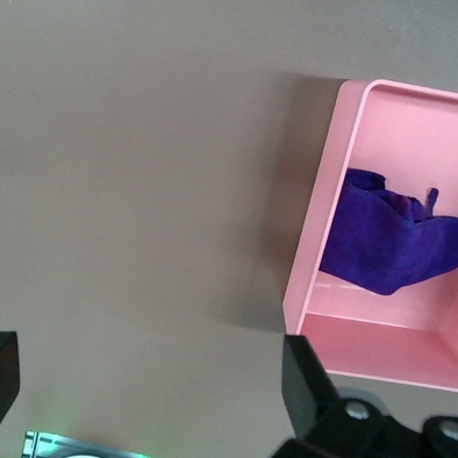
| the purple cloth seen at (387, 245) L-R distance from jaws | 9.7 in right |
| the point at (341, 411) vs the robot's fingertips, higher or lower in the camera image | lower |
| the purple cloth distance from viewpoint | 20.2 in |
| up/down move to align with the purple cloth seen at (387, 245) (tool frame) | 2.2 in down |
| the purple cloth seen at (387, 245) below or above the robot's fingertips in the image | above |
